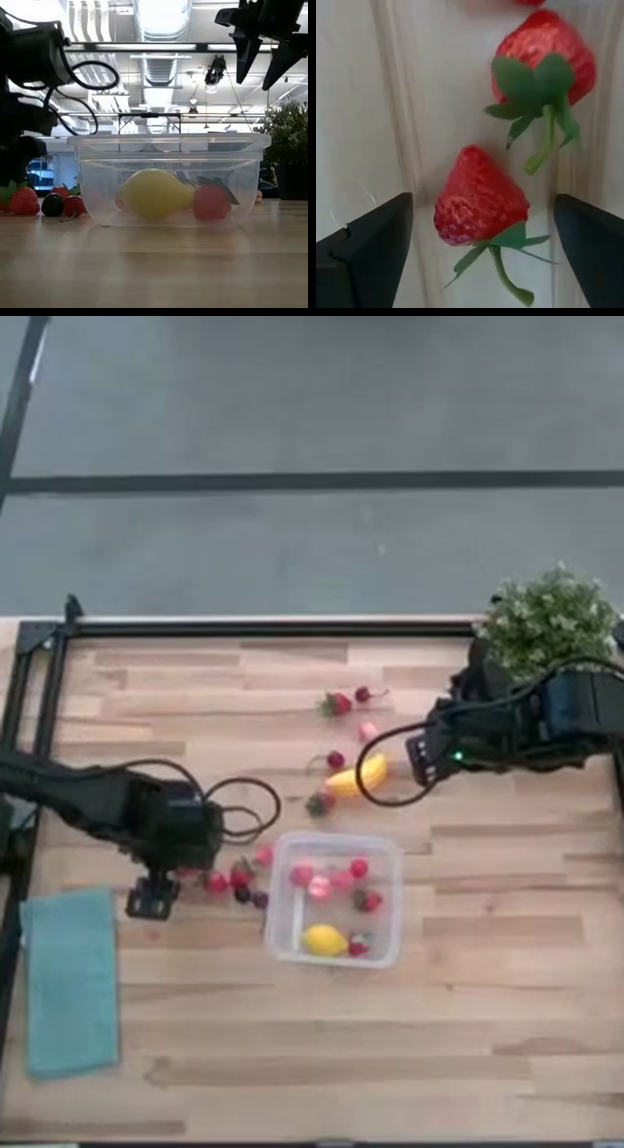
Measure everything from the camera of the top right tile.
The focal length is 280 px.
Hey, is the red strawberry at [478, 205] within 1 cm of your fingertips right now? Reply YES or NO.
NO
